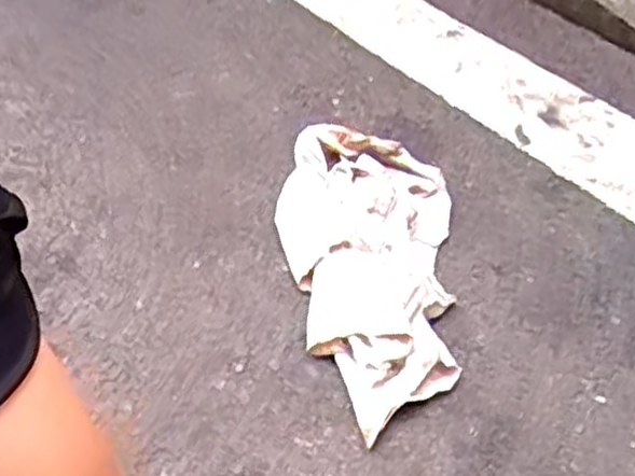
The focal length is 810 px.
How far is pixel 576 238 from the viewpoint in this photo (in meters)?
0.775

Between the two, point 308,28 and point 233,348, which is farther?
point 308,28

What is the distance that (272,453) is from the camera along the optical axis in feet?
1.998

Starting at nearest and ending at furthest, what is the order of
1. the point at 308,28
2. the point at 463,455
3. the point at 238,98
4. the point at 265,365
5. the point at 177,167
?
1. the point at 463,455
2. the point at 265,365
3. the point at 177,167
4. the point at 238,98
5. the point at 308,28

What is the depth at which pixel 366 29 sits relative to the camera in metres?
1.096

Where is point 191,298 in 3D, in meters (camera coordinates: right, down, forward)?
(-0.113, 0.054, 0.726)

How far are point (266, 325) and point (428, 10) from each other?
1.757ft

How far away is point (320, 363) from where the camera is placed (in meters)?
0.660

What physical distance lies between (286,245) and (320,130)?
0.125 m

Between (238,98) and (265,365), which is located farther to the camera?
(238,98)

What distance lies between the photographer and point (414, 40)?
3.438 feet

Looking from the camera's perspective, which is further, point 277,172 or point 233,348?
point 277,172

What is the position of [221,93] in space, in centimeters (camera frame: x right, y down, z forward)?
(-11.2, -17.0, 95.1)

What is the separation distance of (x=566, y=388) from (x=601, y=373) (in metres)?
0.031

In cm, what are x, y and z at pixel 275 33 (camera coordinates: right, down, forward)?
(-5.6, -27.0, 107.4)

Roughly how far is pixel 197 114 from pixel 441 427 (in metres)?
0.470

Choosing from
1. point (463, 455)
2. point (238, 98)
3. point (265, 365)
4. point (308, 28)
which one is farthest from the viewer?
point (308, 28)

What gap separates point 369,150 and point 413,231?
9.9 centimetres

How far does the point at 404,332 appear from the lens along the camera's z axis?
0.649m

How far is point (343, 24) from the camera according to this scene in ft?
3.674

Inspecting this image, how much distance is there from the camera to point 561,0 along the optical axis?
3.372 ft

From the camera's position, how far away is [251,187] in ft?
2.753

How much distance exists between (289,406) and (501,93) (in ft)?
1.613
